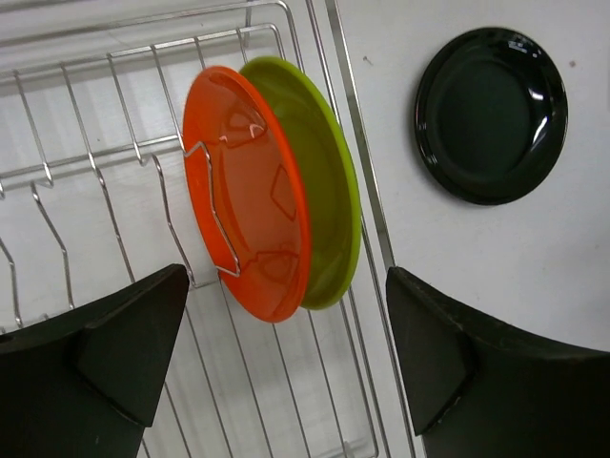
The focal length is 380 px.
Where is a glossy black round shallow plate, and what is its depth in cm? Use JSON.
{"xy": [492, 100], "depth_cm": 33.4}
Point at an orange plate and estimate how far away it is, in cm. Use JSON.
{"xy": [254, 188], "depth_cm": 22.4}
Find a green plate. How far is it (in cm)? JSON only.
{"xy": [306, 116], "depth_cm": 18.3}
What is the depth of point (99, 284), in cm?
28.9
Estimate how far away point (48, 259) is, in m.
0.28
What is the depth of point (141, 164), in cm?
28.4
